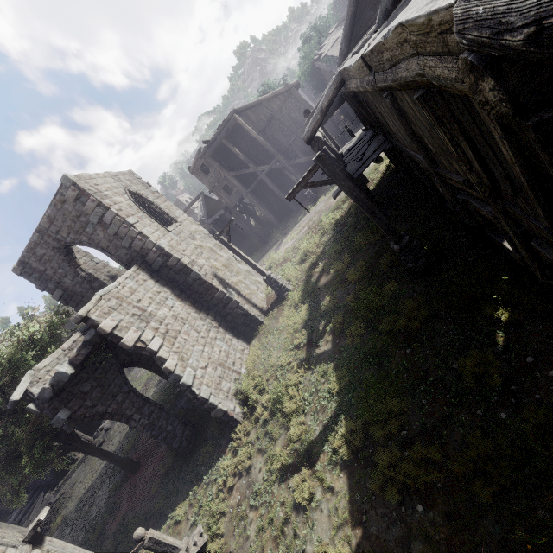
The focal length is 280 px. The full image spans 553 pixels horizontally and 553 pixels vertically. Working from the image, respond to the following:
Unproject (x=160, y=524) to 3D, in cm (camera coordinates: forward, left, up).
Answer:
(1003, 422, -898)

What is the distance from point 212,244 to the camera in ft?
59.0

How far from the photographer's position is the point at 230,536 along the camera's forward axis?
7.88 metres

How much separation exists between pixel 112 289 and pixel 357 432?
32.6 ft

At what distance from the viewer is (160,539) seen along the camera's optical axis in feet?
23.2

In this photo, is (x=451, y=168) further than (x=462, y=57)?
Yes

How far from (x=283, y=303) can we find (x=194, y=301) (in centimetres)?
474

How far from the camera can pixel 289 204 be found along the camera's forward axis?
27.9 meters

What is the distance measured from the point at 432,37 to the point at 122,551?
54.8ft

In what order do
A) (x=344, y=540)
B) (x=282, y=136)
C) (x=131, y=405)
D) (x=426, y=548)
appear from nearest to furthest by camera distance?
(x=426, y=548) → (x=344, y=540) → (x=131, y=405) → (x=282, y=136)

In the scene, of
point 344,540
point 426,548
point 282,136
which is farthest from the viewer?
point 282,136

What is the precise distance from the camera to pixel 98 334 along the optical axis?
949 centimetres

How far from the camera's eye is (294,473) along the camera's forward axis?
7566 mm

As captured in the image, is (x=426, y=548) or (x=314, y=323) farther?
(x=314, y=323)

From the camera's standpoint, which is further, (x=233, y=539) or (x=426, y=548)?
(x=233, y=539)

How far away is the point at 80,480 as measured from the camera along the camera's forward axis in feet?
65.5

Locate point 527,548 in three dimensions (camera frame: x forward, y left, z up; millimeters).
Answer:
(3660, -3323, -3597)

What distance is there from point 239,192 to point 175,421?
21.7 meters

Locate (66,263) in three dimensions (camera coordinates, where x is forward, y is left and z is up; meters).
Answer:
(13.48, 10.22, 0.65)

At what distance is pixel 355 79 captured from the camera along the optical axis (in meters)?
7.98

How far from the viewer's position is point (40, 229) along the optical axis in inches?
509

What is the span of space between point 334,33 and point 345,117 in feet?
28.4

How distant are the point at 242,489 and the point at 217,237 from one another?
36.2 ft
